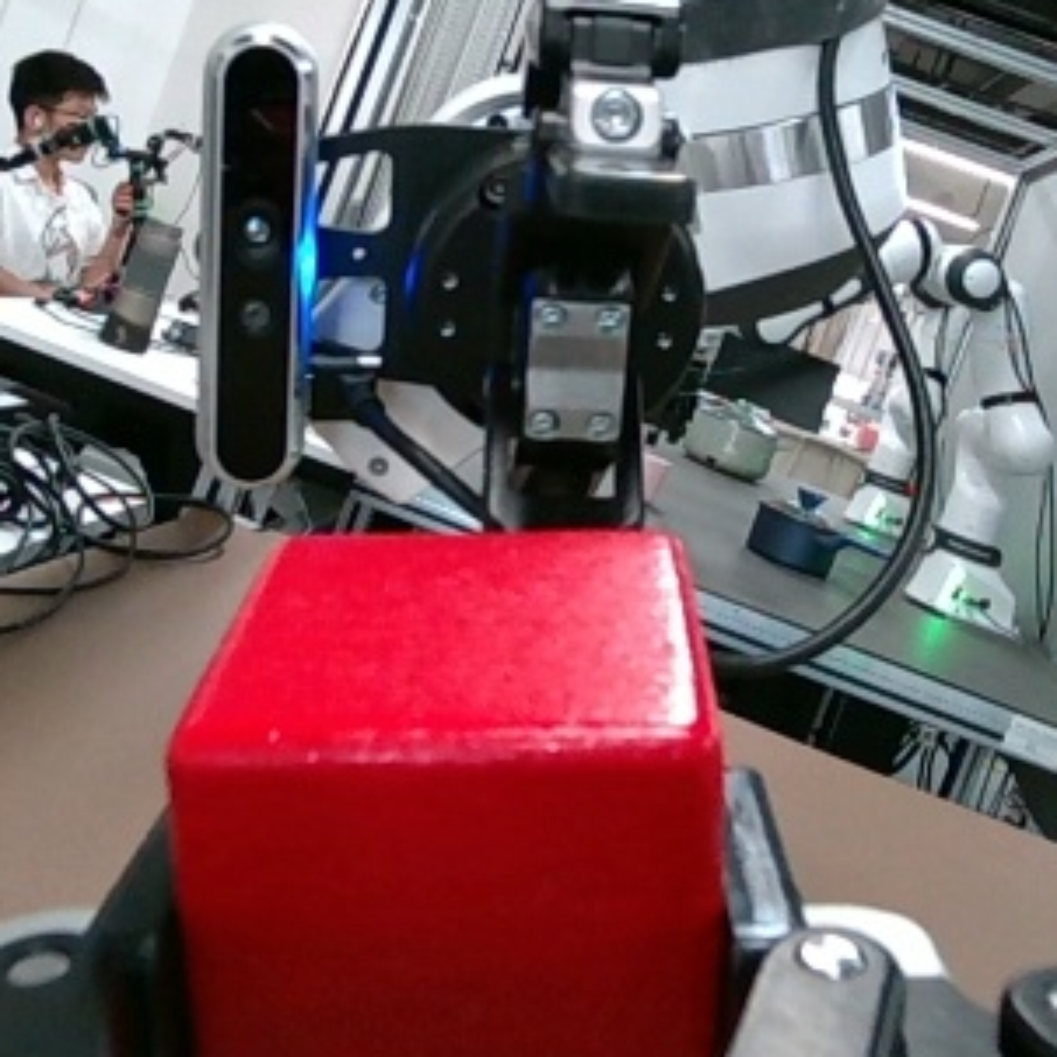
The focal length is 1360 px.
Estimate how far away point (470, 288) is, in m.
0.339
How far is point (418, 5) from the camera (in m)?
1.425
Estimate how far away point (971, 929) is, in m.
0.998
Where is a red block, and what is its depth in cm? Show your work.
Pixel: (446, 750)
Endpoints: (173, 841), (719, 841)
Span in the image = 719 - 173 = 546 px
Actual span ≈ 5.0 cm
Depth = focal length × actual span / span in the image = 1360 × 5.0 / 546 = 12.5 cm
